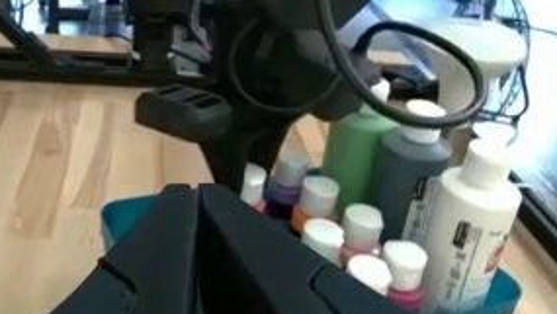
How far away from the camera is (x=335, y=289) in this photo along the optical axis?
7.2 cm

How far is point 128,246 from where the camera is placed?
0.079 meters

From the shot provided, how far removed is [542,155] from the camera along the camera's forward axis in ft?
8.424

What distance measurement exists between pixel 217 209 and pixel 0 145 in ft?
2.049

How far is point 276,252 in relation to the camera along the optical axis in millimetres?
81

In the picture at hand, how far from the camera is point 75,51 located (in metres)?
0.841

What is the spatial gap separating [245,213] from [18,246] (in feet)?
1.573

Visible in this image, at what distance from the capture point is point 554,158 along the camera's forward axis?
8.360 feet

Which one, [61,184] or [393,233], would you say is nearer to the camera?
[393,233]

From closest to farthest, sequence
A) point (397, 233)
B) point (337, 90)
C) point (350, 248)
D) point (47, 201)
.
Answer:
point (337, 90), point (350, 248), point (397, 233), point (47, 201)

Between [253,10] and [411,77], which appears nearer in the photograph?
[253,10]

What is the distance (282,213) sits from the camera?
53.1 centimetres

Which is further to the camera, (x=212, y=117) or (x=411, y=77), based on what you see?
(x=411, y=77)

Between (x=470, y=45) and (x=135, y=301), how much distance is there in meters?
0.586

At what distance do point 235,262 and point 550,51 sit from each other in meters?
3.894

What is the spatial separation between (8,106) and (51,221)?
24.5cm

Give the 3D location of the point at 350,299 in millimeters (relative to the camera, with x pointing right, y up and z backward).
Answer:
(7, -15, -71)

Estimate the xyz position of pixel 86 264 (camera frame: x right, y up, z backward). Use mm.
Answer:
(-159, -90, -516)

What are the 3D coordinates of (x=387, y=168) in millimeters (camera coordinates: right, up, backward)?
(76, -7, -486)

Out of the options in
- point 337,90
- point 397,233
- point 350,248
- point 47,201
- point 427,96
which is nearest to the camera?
point 337,90

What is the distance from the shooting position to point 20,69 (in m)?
0.785

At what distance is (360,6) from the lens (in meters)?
0.346

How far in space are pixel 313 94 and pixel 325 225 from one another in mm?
91
